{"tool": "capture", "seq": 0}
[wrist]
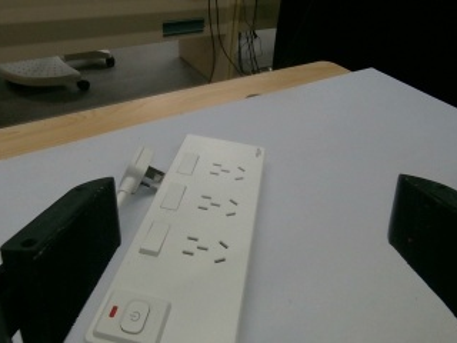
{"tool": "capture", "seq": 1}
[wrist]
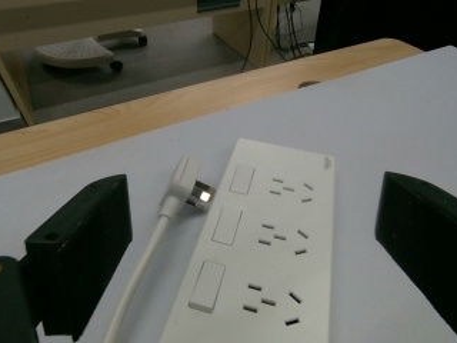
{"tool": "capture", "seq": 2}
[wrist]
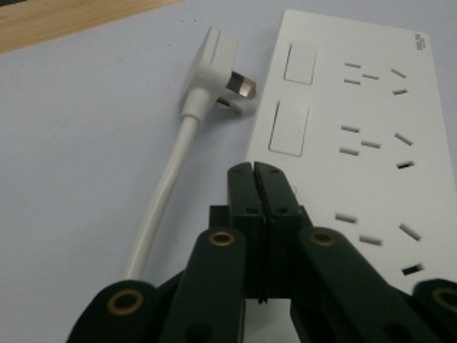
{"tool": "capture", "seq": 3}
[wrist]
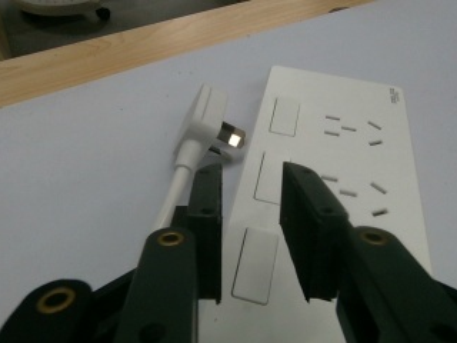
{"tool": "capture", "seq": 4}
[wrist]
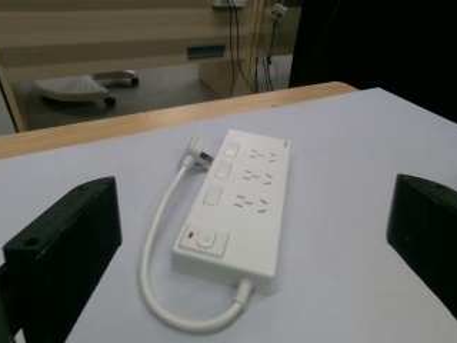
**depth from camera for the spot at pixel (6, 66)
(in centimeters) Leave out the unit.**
114.8

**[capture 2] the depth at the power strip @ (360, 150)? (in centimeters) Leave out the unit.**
13.3

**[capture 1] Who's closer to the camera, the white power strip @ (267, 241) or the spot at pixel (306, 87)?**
white power strip @ (267, 241)

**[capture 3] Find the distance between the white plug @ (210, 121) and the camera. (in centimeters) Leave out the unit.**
16.0

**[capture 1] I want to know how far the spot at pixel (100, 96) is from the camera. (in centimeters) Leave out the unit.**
143.9

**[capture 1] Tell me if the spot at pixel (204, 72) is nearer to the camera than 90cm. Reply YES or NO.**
NO

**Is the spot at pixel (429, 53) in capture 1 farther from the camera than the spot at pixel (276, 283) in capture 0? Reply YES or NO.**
YES

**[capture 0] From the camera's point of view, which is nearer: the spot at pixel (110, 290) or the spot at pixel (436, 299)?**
spot at pixel (110, 290)

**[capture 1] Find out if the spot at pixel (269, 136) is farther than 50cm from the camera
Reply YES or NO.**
NO

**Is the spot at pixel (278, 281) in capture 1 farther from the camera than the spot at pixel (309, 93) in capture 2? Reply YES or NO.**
YES

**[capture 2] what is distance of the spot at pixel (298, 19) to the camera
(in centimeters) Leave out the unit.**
18.0

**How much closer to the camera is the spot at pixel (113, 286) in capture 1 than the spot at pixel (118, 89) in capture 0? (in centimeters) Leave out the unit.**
145.9

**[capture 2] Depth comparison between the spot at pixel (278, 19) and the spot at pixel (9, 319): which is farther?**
spot at pixel (278, 19)

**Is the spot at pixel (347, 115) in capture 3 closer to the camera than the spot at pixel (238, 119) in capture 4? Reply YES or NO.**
YES

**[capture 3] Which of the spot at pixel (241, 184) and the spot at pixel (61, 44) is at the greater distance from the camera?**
spot at pixel (61, 44)

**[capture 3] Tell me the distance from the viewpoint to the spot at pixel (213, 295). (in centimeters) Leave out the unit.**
8.0

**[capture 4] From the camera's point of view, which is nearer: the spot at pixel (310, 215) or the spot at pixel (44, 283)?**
spot at pixel (44, 283)

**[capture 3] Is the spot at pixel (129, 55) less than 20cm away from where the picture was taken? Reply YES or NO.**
NO

